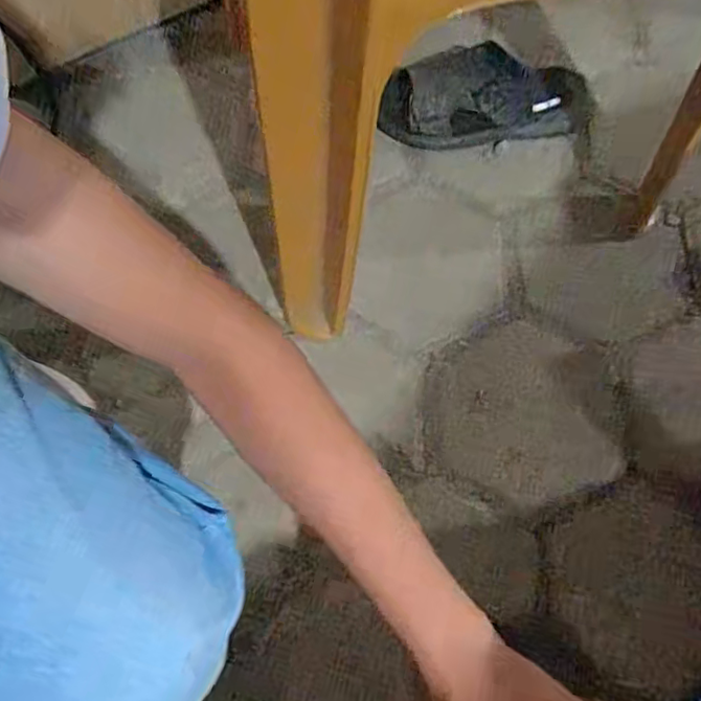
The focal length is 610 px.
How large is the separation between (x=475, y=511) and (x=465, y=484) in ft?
0.09

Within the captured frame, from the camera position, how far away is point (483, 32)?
2.425ft

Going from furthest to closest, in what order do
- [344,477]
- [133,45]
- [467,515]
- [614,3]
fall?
[133,45], [614,3], [467,515], [344,477]

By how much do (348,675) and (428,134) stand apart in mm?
591

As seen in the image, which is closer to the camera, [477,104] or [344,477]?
[344,477]

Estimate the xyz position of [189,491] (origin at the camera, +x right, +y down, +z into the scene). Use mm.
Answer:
(-104, 91, 395)

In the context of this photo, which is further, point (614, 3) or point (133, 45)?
point (133, 45)

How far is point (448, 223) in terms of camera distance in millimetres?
721

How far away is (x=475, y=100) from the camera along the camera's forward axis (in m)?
0.70

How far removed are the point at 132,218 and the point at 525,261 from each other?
502 mm

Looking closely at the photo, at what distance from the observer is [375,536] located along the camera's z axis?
1.193 ft

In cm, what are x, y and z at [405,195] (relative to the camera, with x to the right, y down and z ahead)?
(6.6, -18.6, 73.3)

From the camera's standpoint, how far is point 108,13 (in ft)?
2.57

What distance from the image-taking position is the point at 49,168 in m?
0.29

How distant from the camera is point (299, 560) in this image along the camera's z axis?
0.59m

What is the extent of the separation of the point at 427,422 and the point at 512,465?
0.313 feet

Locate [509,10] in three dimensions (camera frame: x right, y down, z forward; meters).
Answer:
(0.180, -0.385, 0.693)

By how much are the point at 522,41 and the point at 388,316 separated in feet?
1.40

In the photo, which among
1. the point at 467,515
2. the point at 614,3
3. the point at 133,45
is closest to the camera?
the point at 467,515

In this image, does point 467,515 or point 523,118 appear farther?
point 523,118

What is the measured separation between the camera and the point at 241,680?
56.7 cm

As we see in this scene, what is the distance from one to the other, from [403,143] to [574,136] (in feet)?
0.67

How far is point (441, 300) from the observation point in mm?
688
